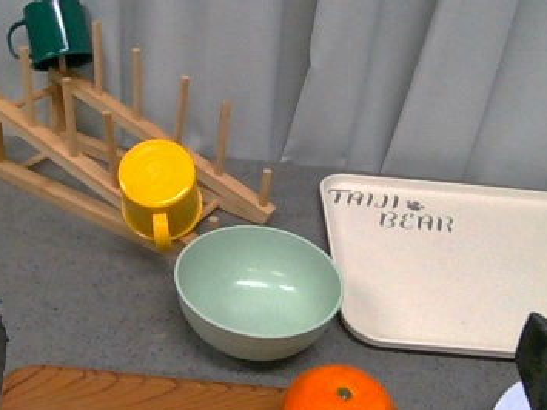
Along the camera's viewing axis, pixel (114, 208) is 630 mm out.
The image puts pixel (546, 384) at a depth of 96 mm.
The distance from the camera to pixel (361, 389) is 377 mm.
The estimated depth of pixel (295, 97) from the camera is 753 mm.
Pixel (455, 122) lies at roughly 746 mm from the camera.
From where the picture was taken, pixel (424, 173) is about 784 mm away.
